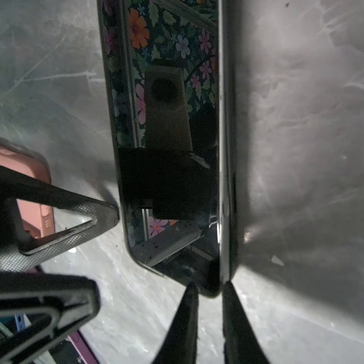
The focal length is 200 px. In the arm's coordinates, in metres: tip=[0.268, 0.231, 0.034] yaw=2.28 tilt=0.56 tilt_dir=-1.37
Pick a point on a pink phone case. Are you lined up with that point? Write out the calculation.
Pink phone case: pixel (20, 162)
Spot straight below the gripper: (218, 272)
Gap right in the image ≈ -0.179 m
Gap up in the image ≈ 0.044 m
Image right, in the arm's axes = (cos(yaw), sin(yaw)) = (cos(2.28), sin(2.28)) = (-0.651, 0.759)
Image up, in the arm's axes = (-sin(yaw), cos(yaw)) = (-0.759, -0.651)
Move = gap right · image right + gap up · image up = -0.179 · (-0.651, 0.759) + 0.044 · (-0.759, -0.651) = (0.083, -0.165) m
Target = tip + move = (0.268, 0.231) + (0.083, -0.165) = (0.351, 0.066) m
Distance to move = √(0.083² + (-0.165)²) = 0.185 m
Lined up (within 0.02 m)? 0.185 ≥ 0.02, so no
